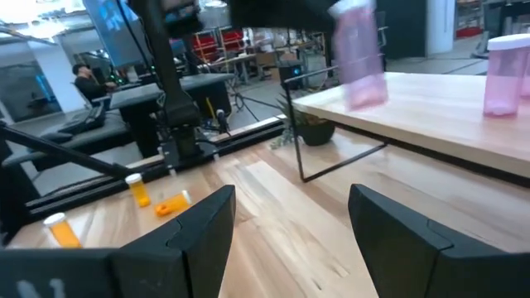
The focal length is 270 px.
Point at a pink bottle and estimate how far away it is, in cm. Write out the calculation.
Location: (363, 81)
Edge pixels: (336, 56), (378, 49)
Span in the image = sqrt((378 - 336)^2 + (56 - 49)^2) = 43 px
Actual span: about 2.4 cm
Depth = focal length * actual span / span in the image = 270 * 2.4 / 43 = 15.1 cm
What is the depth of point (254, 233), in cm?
37.8
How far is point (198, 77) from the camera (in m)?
1.255
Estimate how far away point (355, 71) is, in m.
0.159
